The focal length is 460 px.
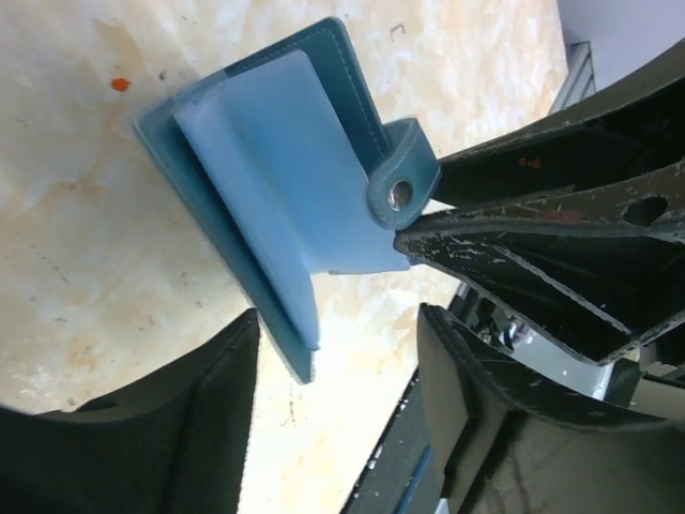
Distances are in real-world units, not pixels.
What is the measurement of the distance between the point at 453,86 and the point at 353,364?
8.46 inches

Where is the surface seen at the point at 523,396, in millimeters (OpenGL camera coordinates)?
(34, -26, -85)

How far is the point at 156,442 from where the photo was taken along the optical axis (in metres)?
0.062

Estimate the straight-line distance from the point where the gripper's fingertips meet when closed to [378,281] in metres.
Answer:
0.154

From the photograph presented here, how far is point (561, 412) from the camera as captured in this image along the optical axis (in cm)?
7.6

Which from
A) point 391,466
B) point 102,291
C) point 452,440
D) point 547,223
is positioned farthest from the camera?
point 391,466

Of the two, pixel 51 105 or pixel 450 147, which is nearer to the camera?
pixel 51 105

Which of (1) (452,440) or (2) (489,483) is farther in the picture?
(1) (452,440)

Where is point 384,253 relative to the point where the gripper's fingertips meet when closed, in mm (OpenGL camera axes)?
(14, 21, -16)

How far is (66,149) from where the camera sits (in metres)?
0.160

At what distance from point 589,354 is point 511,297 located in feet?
0.100

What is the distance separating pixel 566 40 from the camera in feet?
1.826

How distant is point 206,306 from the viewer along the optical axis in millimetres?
208

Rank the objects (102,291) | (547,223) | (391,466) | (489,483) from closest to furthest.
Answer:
(489,483)
(547,223)
(102,291)
(391,466)

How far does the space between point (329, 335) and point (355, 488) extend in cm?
11.9

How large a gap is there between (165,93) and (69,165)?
4.7 centimetres

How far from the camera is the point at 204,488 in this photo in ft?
0.279

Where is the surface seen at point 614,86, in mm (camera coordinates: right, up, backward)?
(83, 52, -139)

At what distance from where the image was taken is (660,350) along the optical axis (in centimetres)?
14.0

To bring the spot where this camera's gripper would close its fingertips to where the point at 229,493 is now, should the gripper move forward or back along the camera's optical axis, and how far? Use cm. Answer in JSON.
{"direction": "back", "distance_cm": 4.4}

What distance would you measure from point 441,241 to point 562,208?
4.1 cm

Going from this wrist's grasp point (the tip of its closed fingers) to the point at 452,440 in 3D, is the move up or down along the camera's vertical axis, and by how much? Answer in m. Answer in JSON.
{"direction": "down", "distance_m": 0.022}

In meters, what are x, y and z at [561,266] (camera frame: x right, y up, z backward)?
(0.068, -0.003, -0.142)

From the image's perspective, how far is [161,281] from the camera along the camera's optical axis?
0.191 metres

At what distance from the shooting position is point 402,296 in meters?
0.326

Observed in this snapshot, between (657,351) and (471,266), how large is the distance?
0.062 metres

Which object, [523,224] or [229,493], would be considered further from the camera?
[523,224]
